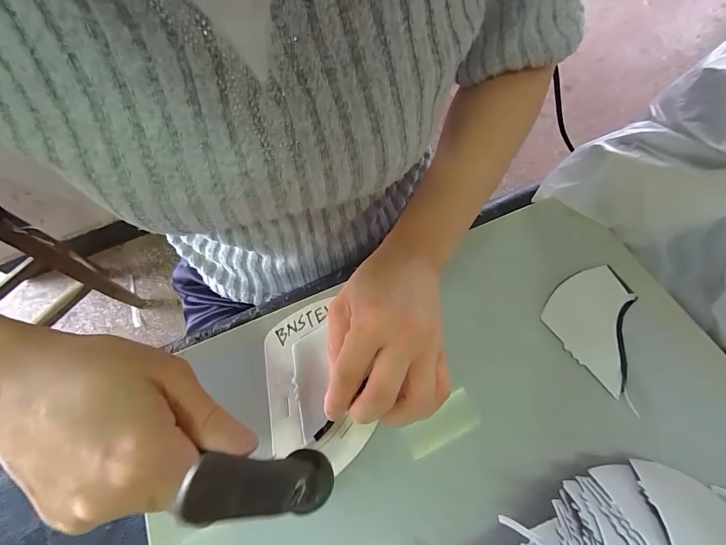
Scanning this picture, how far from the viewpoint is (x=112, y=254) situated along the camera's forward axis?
4.036 ft

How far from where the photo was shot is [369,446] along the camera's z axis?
0.233m

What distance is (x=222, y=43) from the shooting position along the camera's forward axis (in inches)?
6.16

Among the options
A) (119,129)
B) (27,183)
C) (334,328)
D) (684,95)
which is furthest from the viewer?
(27,183)

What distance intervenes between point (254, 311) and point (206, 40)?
0.648 feet

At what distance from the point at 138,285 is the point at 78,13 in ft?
3.903

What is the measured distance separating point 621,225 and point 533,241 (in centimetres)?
7.0

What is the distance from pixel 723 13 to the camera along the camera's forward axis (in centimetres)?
161.8

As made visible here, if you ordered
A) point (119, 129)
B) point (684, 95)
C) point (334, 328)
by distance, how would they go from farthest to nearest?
point (684, 95), point (334, 328), point (119, 129)

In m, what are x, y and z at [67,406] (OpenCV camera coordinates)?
(-0.119, 0.054, 0.139)

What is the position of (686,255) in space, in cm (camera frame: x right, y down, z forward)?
(24.2, -1.3, 25.9)

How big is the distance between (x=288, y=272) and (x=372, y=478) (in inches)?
7.03

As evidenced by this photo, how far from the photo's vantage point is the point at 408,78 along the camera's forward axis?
0.173 meters

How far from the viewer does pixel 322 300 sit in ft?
0.906

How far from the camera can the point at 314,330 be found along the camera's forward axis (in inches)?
10.45

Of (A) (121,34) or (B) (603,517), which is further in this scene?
(B) (603,517)

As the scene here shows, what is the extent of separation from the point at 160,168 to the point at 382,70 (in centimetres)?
12.0

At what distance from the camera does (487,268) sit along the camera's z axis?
29.8 centimetres

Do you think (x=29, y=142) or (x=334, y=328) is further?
(x=334, y=328)

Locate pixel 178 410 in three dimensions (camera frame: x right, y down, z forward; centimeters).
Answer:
(-8.5, 6.3, 15.9)

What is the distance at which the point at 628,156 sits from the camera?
0.274m

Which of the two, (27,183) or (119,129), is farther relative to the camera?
(27,183)

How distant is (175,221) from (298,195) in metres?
0.072
